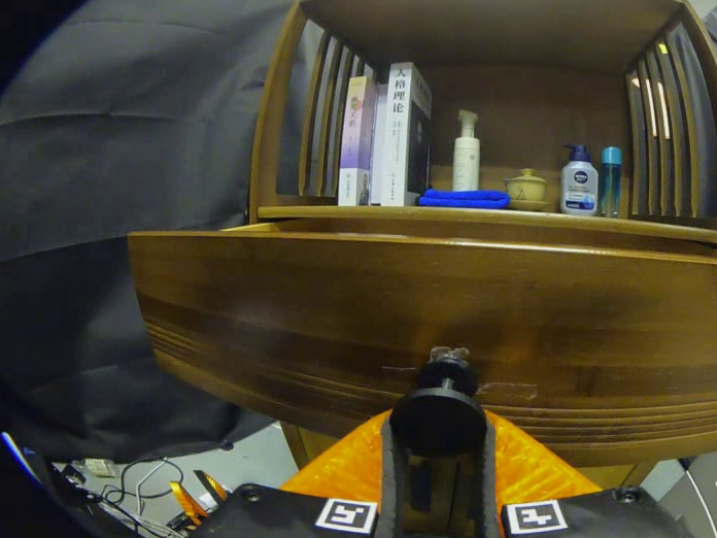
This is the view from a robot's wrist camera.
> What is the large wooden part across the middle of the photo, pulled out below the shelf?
Drawer
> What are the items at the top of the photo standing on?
A wooden shelf
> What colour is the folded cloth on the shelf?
Blue
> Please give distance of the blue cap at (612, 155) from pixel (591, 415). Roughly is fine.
roughly 51 cm
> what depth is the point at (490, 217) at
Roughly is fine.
roughly 29 cm
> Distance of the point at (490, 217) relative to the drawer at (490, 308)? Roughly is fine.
roughly 18 cm
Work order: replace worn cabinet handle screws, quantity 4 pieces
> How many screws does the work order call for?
4 pieces
